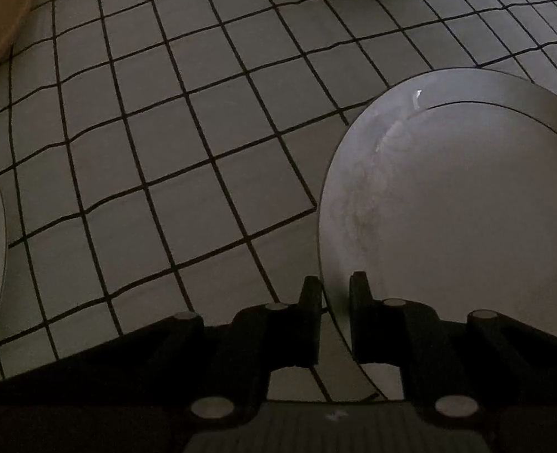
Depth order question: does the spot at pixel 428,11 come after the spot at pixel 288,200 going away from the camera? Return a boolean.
True
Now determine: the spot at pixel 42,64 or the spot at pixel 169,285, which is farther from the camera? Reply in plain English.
Looks like the spot at pixel 42,64.
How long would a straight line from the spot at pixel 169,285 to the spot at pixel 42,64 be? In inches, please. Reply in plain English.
Roughly 7 inches in a straight line.
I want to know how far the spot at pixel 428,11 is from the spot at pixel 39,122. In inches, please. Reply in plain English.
11 inches or so.
